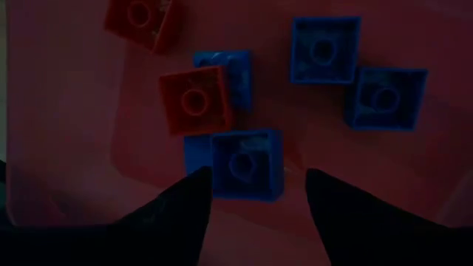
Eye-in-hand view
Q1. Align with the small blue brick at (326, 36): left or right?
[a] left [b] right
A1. b

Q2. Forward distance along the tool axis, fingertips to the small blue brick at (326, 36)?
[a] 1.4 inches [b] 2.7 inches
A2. a

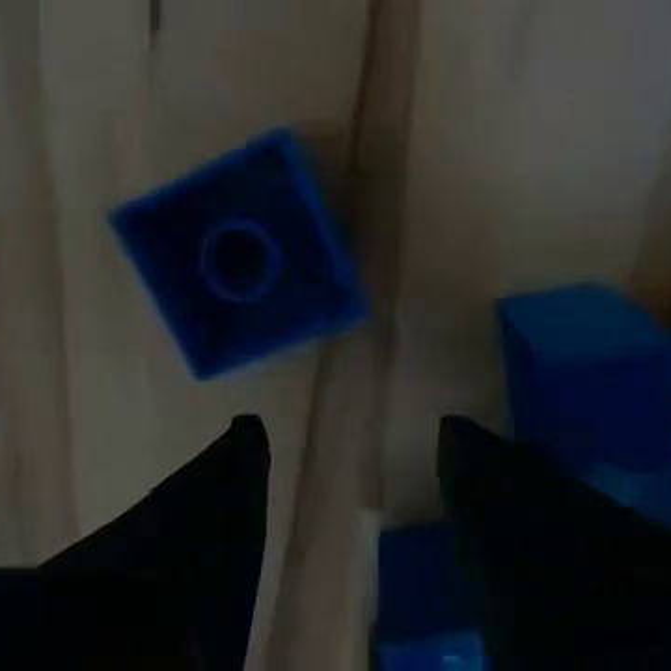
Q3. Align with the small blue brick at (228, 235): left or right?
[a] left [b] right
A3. a

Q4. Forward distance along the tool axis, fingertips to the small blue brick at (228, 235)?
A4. 0.3 inches

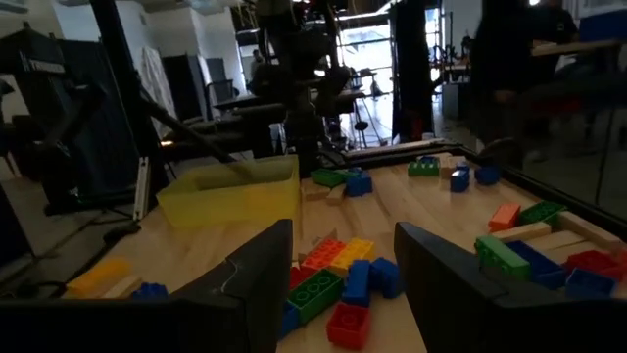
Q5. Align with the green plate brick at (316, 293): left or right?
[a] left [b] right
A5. a

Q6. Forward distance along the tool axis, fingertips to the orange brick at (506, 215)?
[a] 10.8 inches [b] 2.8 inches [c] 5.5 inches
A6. a

